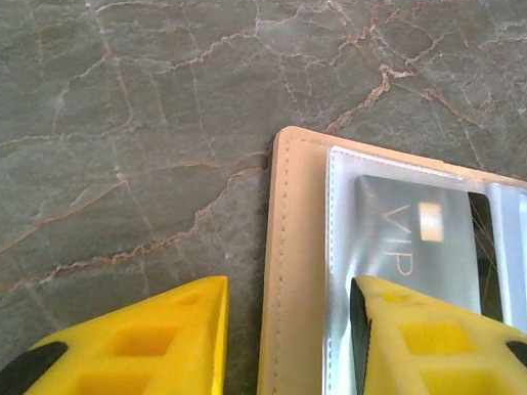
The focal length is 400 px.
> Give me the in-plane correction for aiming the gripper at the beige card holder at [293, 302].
0.1 cm left, 0.5 cm down.
